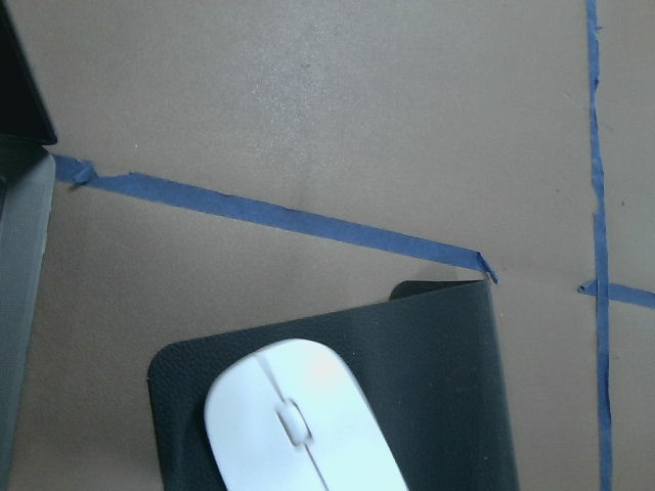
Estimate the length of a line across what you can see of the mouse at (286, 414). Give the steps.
Actual size ≈ 6.4 cm
Opposite edges: (204, 414), (373, 414)
Size in pixels = 373 - 204 = 169 px
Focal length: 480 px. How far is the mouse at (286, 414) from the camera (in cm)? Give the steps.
Distance from the camera = focal length · actual size / size in pixels = 480 · 6.4 / 169 = 18.2 cm
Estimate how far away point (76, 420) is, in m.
0.160
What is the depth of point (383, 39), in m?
0.244
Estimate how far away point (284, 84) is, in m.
0.216
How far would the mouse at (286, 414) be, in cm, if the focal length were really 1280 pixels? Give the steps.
Distance from the camera = focal length · actual size / size in pixels = 1280 · 6.4 / 169 = 48.5 cm
